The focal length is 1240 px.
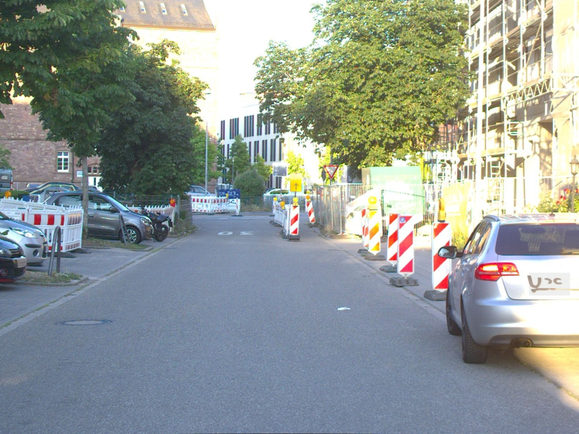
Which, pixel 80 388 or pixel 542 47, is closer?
pixel 80 388

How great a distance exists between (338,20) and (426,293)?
100 ft

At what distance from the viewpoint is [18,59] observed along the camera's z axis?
21.0 meters

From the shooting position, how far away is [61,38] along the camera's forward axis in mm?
20360

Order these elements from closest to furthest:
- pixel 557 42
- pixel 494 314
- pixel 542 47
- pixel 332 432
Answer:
pixel 332 432, pixel 494 314, pixel 557 42, pixel 542 47

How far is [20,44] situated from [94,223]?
44.0ft

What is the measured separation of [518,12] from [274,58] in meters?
10.1

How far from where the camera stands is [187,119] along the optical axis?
163ft

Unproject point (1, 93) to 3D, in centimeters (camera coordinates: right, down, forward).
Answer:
(-520, -222, 2232)

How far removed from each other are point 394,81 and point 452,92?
7.40 ft

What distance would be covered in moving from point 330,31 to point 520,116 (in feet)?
27.6

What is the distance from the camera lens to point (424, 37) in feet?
158

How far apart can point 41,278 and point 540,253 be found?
1266 centimetres

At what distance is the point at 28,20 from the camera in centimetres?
2253

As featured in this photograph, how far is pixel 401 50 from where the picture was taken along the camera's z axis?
50.6 meters

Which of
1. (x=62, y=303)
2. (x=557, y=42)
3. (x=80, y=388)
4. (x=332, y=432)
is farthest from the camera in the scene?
(x=557, y=42)

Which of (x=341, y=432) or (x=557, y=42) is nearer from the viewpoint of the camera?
(x=341, y=432)

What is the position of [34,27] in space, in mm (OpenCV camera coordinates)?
(-4313, -3182, 20894)

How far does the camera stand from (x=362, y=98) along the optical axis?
161ft

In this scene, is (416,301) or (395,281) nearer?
(416,301)

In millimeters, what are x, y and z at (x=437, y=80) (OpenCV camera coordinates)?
(5721, -5216, 47889)

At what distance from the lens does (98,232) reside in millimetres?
35218

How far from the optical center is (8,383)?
10.5 metres
